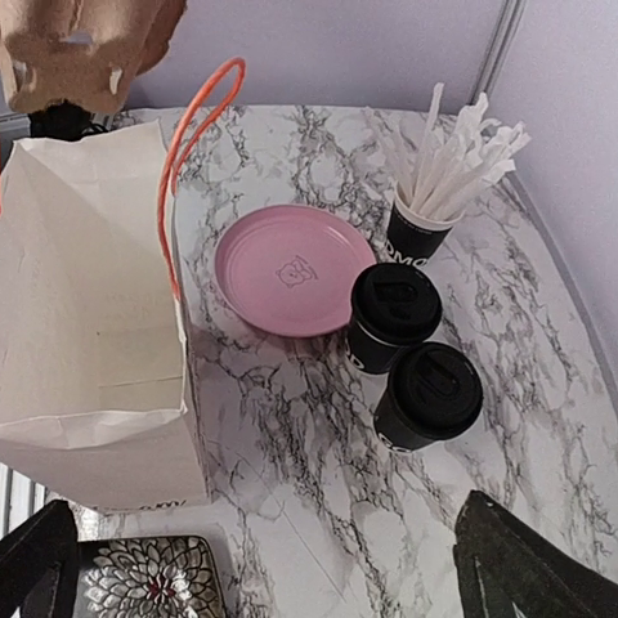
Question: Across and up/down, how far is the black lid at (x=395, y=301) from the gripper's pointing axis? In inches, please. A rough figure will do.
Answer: Right 5 inches, down 3 inches

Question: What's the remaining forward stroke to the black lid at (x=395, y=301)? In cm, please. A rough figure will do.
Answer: 29 centimetres

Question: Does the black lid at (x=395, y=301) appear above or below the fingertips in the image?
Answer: Above

